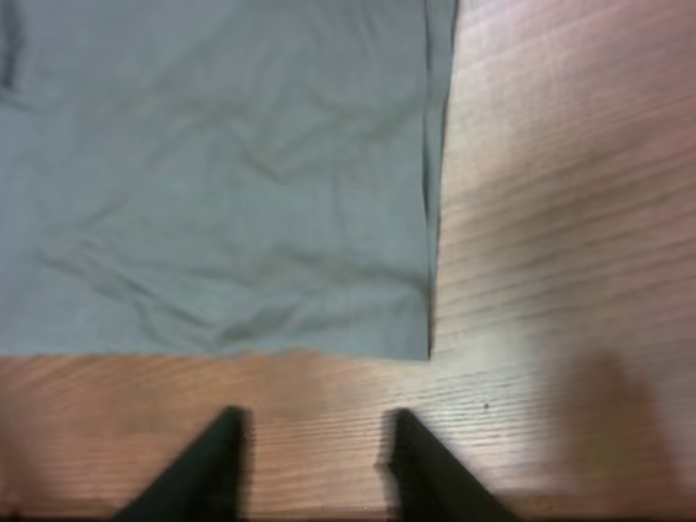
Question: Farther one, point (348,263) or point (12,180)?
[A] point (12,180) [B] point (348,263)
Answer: [A]

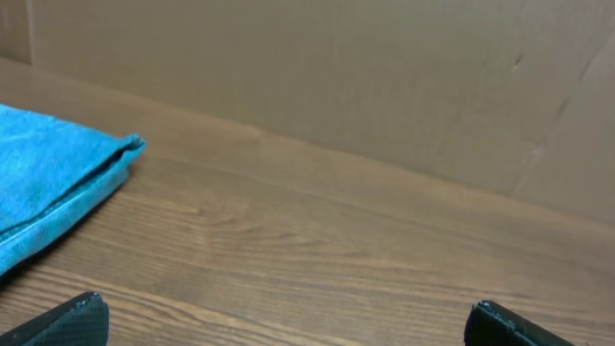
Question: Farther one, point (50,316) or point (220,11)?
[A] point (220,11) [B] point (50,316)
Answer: [A]

